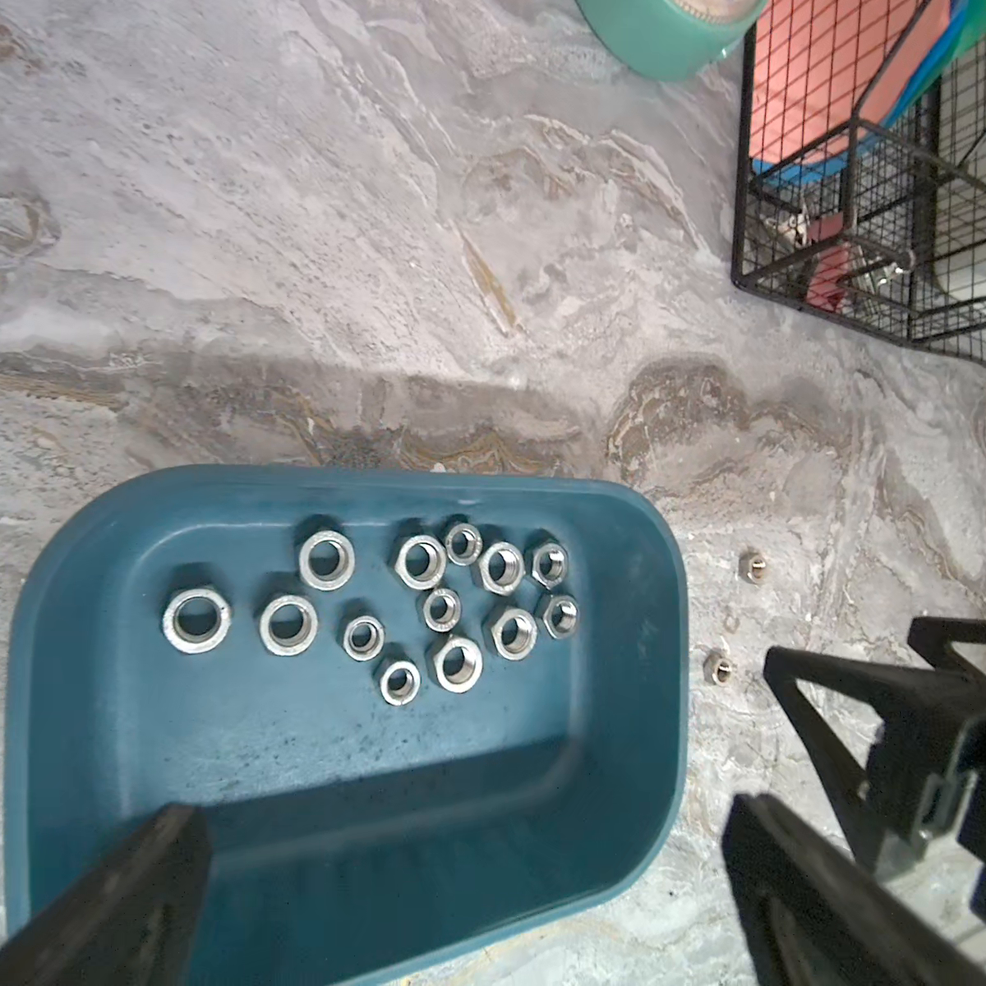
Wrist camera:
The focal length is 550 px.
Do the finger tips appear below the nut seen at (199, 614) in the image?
yes
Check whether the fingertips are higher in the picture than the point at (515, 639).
no
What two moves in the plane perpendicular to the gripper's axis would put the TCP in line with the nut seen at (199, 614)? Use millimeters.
left: 107 millimeters, then down: 48 millimeters
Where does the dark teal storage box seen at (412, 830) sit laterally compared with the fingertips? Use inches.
left: 1.0 inches
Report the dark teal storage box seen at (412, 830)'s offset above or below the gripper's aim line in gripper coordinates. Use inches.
down: 5.9 inches
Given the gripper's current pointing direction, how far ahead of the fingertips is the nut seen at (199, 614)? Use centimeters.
11.7 centimeters
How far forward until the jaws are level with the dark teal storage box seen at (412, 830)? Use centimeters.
9.9 centimeters
